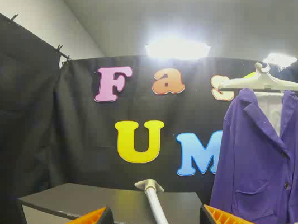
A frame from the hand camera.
<question>Let me know the depth of the surface at [196, 149].
a. 0.741 m
b. 1.101 m
c. 0.499 m</question>
<answer>b</answer>
<question>Distance of the purple jacket at [268, 158] from the lens?
a. 0.697 m
b. 0.494 m</question>
<answer>b</answer>
<question>How distant is the white garment at [273, 109] from the purple jacket at [268, 158]?
a. 0.203 m
b. 0.054 m
c. 0.105 m
d. 0.028 m</question>
<answer>a</answer>
<question>Distance from camera to the white garment at [273, 109]: does it exceed 1 m?
a. Yes
b. No</question>
<answer>b</answer>
<question>Check whether the distance from the camera to the dark cabinet at [127, 204] is below 0.2 m.
a. No
b. Yes</question>
<answer>a</answer>
<question>For my depth test, please say which of the surface at [250, 175] and the surface at [175, 135] is the farther object.
a. the surface at [175, 135]
b. the surface at [250, 175]</question>
<answer>a</answer>
